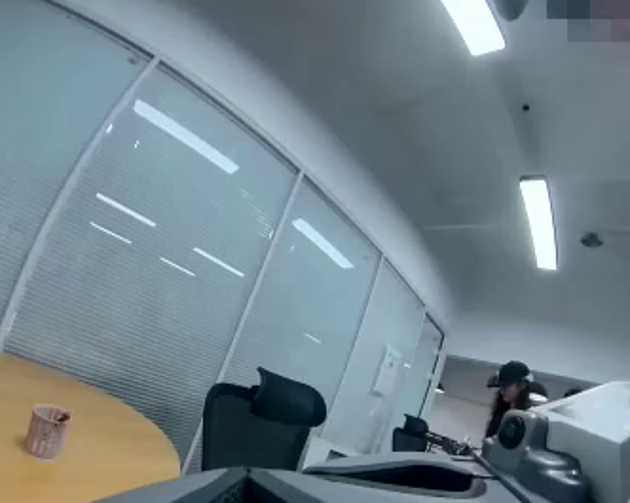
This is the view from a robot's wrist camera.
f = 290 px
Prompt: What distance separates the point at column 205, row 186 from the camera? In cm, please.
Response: 151.7cm.

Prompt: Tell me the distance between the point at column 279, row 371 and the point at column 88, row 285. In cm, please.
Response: 126.9cm.

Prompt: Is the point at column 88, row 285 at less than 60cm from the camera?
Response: No.

